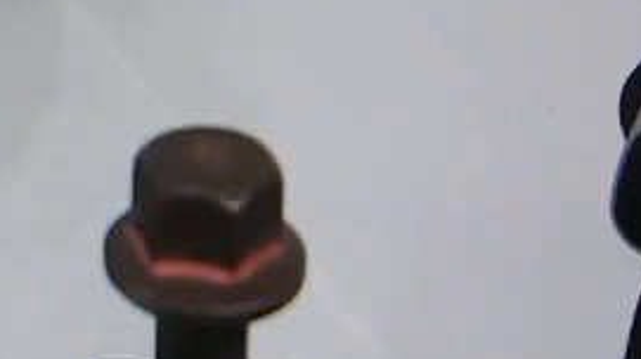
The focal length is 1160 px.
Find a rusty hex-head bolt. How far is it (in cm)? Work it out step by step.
Position in the image: (206, 246)
Edge pixels: (121, 219), (291, 229)
Size in the image = sqrt((291 - 121)^2 + (229 - 219)^2) = 170 px
Physical size ≈ 1.5 cm
Distance from the camera = focal length * physical size / size in the image = 1160 * 1.5 / 170 = 10.2 cm
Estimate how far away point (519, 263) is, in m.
0.507
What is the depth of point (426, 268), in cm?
53.3
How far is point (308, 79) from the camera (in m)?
0.550
